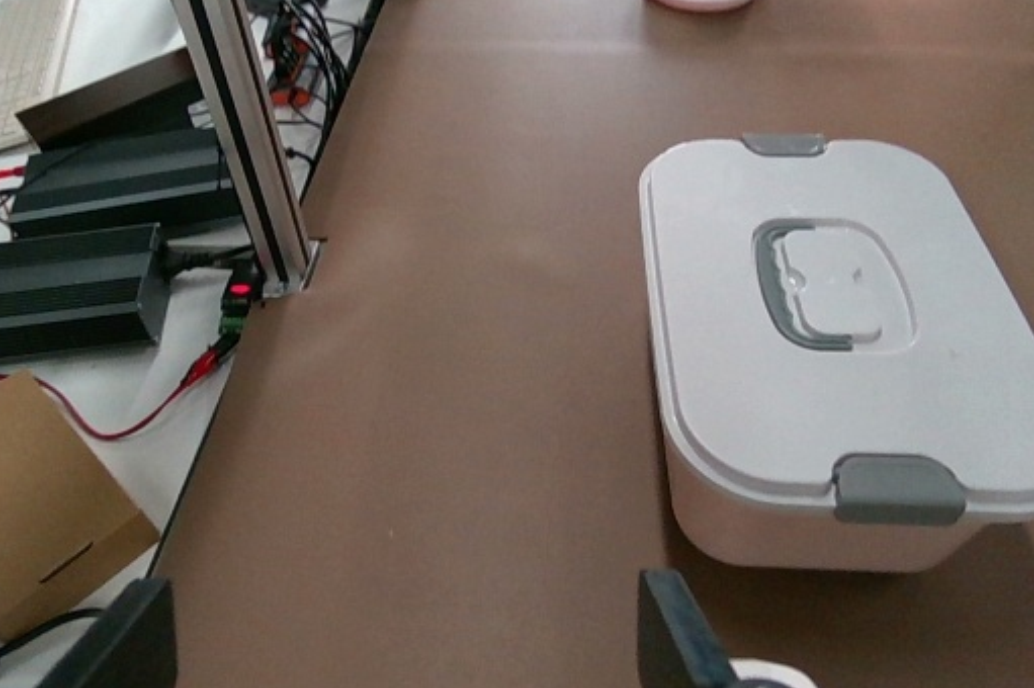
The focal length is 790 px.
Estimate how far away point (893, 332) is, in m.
0.493
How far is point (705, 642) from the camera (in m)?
0.120
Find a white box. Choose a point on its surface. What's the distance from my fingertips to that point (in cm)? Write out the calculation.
Where the fingertips would meet: at (410, 588), depth ≈ 16.4 cm
White box: at (865, 405), depth ≈ 45.5 cm
Ahead = object depth - fingertip depth = 45.5 - 16.4 = 29.1 cm
Right of the fingertips ≈ 24.7 cm
Down from the fingertips ≈ 0.4 cm
Total distance = sqrt(ahead^2 + right^2 + down^2) = sqrt(29.1^2 + 24.7^2 + 0.4^2) = 38.2 cm
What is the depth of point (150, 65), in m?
0.907
